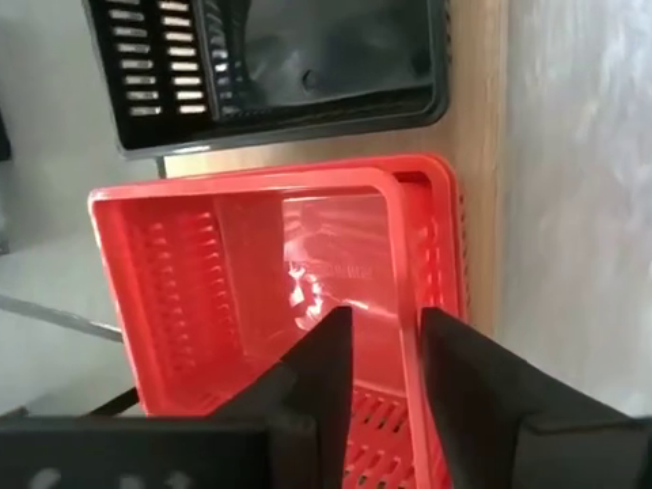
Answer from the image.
[request] Point [467, 192] — depth in metres?
[reply] about 0.177m
[request] Which one is deeper in the image, point [151, 139] or the red basket located at [249, 299]?
[reply] the red basket located at [249, 299]
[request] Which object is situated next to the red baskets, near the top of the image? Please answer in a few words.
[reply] A black plastic basket
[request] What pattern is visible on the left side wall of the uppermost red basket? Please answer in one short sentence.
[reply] The wall has rows of small, narrow slots.
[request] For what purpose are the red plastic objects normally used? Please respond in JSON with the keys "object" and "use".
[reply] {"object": "red plastic baskets", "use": "holding and organizing small items"}
